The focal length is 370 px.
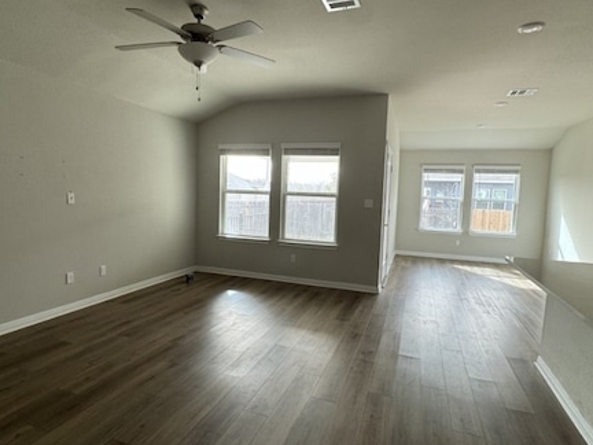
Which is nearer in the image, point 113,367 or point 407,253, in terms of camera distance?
point 113,367

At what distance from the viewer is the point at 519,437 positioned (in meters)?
2.09

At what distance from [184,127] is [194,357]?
4086mm

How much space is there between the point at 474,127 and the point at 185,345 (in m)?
6.36

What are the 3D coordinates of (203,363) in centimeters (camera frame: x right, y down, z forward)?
(-75, 115, 292)

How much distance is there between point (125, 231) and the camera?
491 cm

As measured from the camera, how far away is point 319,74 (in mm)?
4479

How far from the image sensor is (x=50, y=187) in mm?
3883

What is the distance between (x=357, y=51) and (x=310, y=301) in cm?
293

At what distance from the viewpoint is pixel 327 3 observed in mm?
2816

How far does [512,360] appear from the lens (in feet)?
10.4

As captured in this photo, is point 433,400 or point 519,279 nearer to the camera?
point 433,400

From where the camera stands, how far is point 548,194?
7839 mm

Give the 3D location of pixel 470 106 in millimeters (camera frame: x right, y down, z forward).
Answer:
(2524, -1660, 5514)

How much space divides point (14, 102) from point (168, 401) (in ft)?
10.2

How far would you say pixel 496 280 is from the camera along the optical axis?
253 inches

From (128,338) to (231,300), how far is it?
4.98ft

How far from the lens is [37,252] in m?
3.77

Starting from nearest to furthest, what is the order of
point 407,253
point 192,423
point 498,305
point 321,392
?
point 192,423 < point 321,392 < point 498,305 < point 407,253

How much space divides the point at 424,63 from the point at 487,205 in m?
5.49

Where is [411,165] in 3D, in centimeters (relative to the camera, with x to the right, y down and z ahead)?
(270, -131, 884)

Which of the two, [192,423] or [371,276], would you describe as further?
[371,276]

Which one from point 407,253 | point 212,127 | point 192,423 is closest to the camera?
point 192,423
